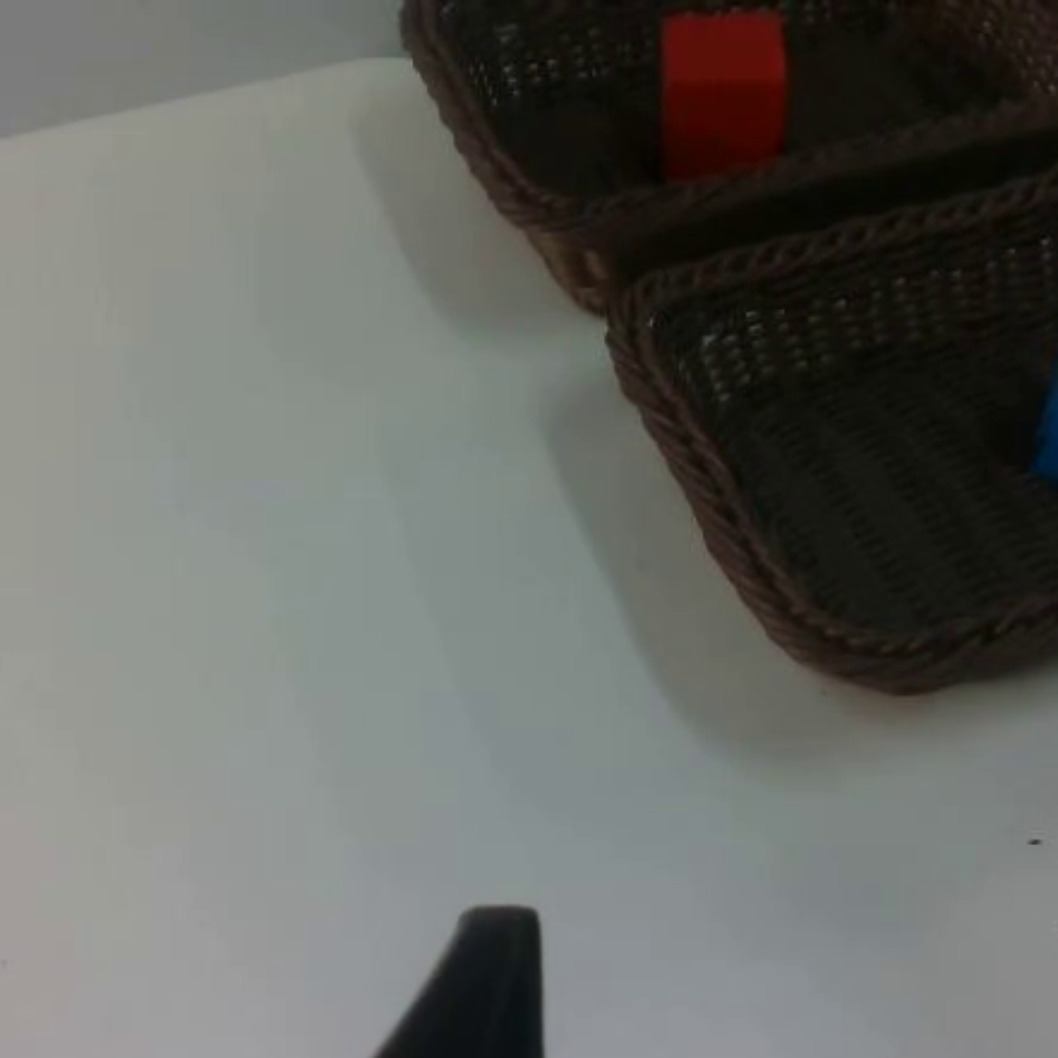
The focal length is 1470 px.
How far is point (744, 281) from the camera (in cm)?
52.9
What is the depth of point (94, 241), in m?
0.65
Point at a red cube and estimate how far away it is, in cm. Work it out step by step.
Position in the image: (725, 61)
Edge pixels: (663, 95), (785, 95)
Apparent size = 785 - 663 = 122 px
Actual size ~ 4.9 cm
Distance = focal length * actual size / apparent size = 1470 * 4.9 / 122 = 59.0 cm
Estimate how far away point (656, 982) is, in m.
0.42
